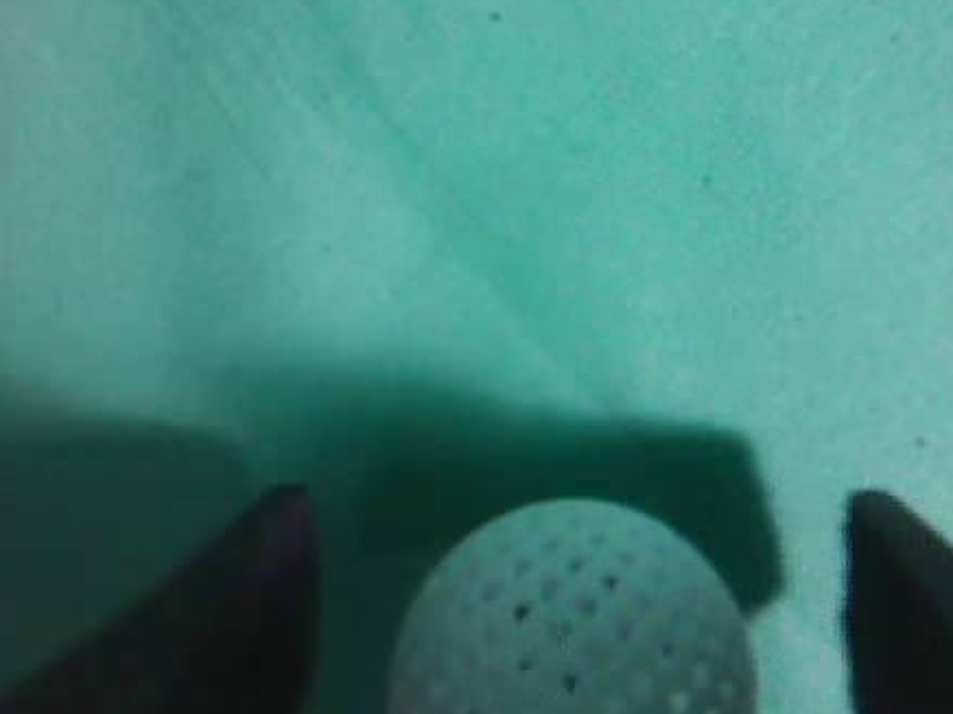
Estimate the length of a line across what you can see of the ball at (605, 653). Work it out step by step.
Real span ≈ 4.2 cm
Endpoints: (394, 653), (750, 653)
Span in the image = 750 − 394 = 356 px
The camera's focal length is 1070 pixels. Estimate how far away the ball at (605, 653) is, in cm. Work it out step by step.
Depth = focal length × real span ÷ span in the image = 1070 × 4.2 ÷ 356 = 12.6 cm
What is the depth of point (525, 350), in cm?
15.2
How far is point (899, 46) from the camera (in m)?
0.151
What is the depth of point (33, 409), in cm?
15.3
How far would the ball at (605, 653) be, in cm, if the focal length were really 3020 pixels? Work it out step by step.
Depth = focal length × real span ÷ span in the image = 3020 × 4.2 ÷ 356 = 35.6 cm
